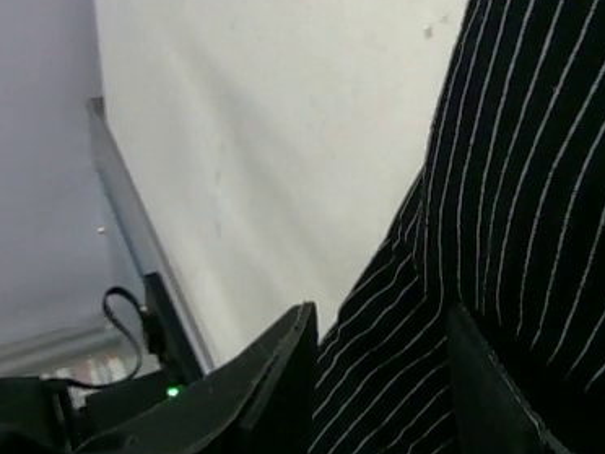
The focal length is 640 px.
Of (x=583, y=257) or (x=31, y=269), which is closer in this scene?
(x=583, y=257)

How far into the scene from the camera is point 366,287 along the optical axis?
6.45 inches

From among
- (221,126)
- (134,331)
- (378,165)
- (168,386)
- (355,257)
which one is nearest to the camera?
(378,165)

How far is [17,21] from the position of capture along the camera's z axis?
53.3 cm

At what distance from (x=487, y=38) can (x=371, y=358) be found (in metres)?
0.088

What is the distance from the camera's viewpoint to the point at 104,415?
0.404 metres

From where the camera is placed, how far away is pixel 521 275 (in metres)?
0.106

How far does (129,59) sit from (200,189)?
136 mm

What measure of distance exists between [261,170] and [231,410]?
0.177m

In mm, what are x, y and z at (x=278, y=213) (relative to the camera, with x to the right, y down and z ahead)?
(-8, -5, 246)

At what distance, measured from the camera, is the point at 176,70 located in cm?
32.4

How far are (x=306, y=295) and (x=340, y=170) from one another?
2.73 inches

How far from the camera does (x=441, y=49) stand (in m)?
0.130

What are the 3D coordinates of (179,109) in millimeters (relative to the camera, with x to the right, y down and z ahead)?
(-62, -61, 337)

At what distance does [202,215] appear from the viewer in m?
0.351

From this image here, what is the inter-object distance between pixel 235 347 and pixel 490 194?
269mm

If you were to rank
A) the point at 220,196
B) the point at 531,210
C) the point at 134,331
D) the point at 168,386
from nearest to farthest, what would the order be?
the point at 531,210 < the point at 220,196 < the point at 168,386 < the point at 134,331

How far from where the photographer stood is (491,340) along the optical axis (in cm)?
10.5

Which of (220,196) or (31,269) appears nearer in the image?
(220,196)

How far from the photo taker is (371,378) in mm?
161

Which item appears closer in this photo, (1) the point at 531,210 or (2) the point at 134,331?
(1) the point at 531,210

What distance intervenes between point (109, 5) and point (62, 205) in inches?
12.02

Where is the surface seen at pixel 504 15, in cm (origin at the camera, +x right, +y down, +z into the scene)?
(3.2, -3.4, 9.7)
